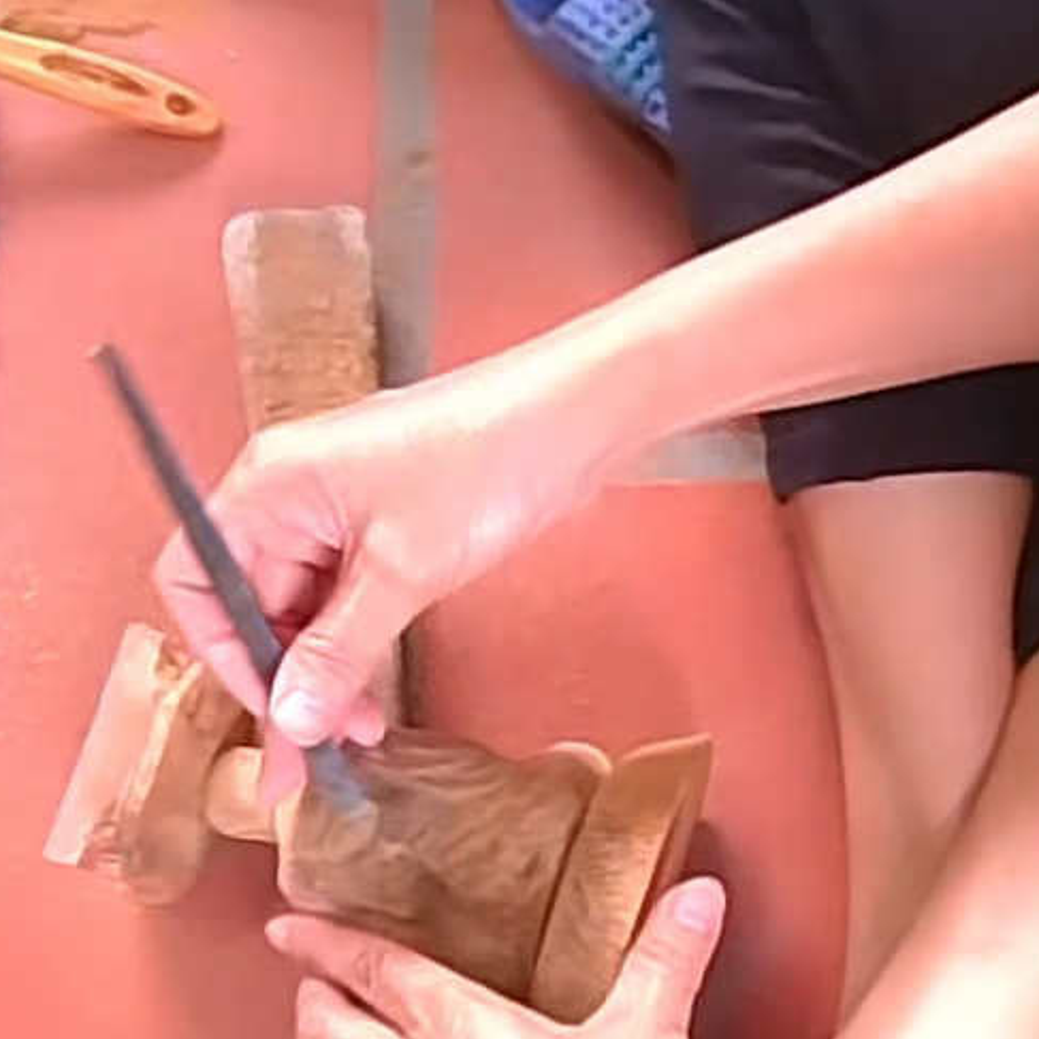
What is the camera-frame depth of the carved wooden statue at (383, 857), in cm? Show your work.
Edge pixels: (97, 700), (682, 871)
Physical size parallel to the image plane: about 18.1 cm
Size in pixels = sqrt((682 - 97)^2 + (871 - 700)^2) = 609 px
Focal length: about 1510 px
Distance from the camera = focal length * physical size / size in pixels = 1510 * 18.1 / 609 = 44.9 cm
